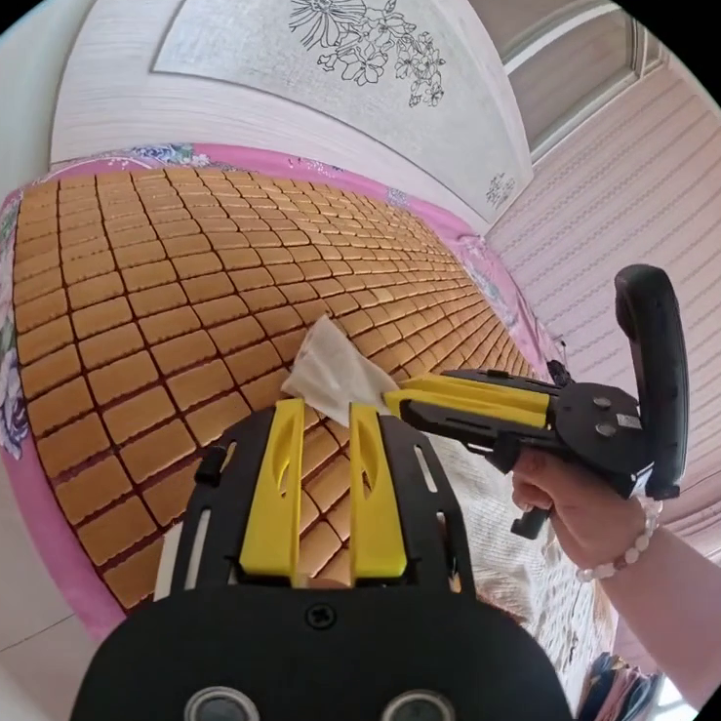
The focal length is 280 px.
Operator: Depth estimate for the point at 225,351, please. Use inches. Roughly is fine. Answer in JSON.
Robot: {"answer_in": 8}
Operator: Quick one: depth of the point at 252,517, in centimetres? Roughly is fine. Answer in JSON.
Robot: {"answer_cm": 6}
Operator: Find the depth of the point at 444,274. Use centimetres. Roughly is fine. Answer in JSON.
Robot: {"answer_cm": 68}
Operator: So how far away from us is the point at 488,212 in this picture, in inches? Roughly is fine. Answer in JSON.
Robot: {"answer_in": 60}
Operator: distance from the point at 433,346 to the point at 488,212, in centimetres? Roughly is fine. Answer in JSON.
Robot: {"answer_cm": 160}
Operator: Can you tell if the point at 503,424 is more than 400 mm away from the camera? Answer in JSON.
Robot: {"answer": false}
